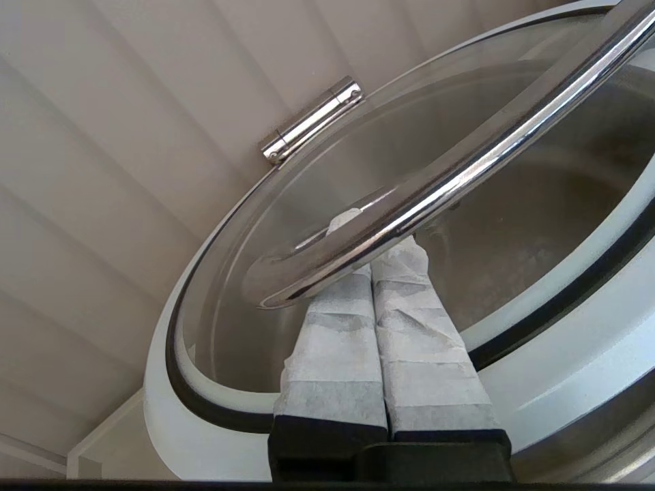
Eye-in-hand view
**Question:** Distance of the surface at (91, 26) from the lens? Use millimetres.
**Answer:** 350 millimetres

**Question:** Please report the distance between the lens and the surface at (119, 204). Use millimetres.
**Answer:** 409 millimetres

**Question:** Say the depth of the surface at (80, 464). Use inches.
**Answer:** 18 inches

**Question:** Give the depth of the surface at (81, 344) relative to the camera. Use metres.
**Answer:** 0.44 metres

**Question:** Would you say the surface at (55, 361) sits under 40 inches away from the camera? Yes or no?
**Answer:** Yes

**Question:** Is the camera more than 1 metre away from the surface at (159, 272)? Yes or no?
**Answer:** No

